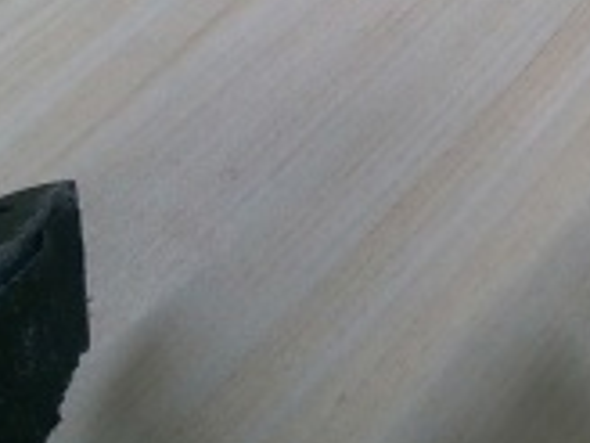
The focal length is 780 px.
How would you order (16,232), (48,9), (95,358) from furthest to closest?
1. (48,9)
2. (95,358)
3. (16,232)

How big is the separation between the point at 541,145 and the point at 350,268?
0.039 metres

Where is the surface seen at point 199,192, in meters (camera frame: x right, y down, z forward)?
(-0.015, -0.005, 0.127)

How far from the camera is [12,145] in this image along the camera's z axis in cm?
13.0

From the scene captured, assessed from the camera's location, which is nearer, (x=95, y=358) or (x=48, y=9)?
(x=95, y=358)

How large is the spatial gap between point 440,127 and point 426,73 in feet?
0.035

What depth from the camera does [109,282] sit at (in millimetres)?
122

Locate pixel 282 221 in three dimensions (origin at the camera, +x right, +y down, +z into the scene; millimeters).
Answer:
(-2, 0, 125)

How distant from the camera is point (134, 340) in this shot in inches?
4.67

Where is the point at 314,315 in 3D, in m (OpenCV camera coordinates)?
(0.003, 0.014, 0.120)

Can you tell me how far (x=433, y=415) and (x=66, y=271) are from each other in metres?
0.057

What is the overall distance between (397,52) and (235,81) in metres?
0.029

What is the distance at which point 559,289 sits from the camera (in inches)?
4.77

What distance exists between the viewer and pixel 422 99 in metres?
0.133

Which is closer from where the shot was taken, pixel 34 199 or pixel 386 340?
pixel 34 199

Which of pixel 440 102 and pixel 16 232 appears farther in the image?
pixel 440 102

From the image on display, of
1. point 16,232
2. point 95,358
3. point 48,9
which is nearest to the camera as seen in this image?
point 16,232

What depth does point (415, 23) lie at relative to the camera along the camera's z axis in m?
0.139

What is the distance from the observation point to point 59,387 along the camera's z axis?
0.288 ft

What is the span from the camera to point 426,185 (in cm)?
12.7

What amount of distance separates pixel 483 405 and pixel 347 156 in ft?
0.146

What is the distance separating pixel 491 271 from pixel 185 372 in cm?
4.9

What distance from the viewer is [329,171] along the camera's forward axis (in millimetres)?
128
